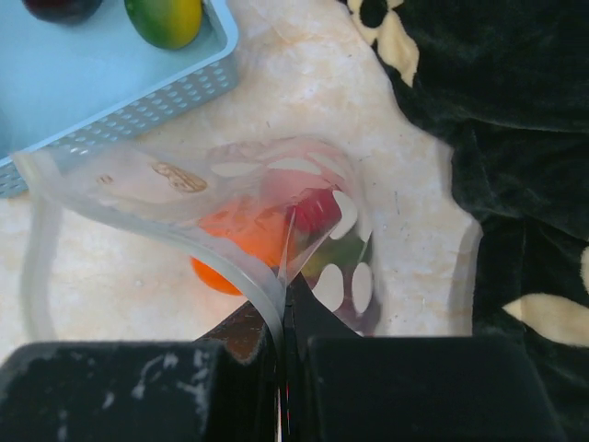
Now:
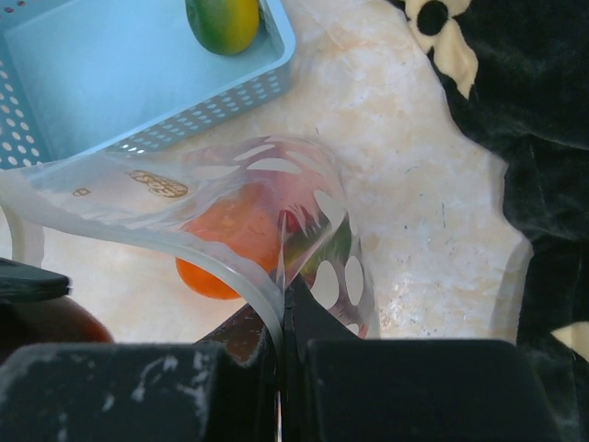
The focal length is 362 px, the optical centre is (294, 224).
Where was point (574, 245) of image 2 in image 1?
[518, 222]
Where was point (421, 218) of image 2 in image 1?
[376, 206]
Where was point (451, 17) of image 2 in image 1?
[391, 9]
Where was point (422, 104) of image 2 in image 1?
[370, 95]
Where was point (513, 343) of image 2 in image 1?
[471, 322]
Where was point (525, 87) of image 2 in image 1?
[462, 72]
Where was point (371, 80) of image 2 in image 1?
[319, 73]
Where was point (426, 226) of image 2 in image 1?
[381, 214]
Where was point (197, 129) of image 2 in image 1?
[144, 127]
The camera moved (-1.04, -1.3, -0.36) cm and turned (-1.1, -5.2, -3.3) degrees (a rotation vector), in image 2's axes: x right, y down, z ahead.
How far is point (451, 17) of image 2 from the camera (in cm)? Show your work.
Same point in image 1: (391, 9)
Lens distortion: small
With the camera's turn undone = (391, 9) rotated by (1.1, 5.2, 3.3) degrees = (442, 0)
Disparity in y = 0 − 17 = -17 px
Pixels from centre = 0 − 224 = -224 px
Depth = (focal length × move down − pixels from centre × move ahead) / disparity = (362 × (-1.3) − (-224) × (-0.36)) / (-17) = (-470.6 − 80.64) / (-17) = -551.24 / (-17) = 32.4 cm
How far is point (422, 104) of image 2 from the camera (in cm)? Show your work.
Same point in image 1: (370, 95)
Lens distortion: small
With the camera's turn undone = (370, 95) rotated by (1.1, 5.2, 3.3) degrees = (414, 90)
Disparity in y = 90 − 104 = -14 px
Pixels from centre = 90 − 224 = -134 px
Depth = (focal length × move down − pixels from centre × move ahead) / disparity = (362 × (-1.3) − (-134) × (-0.36)) / (-14) = (-470.6 − 48.24) / (-14) = -518.84 / (-14) = 37.1 cm
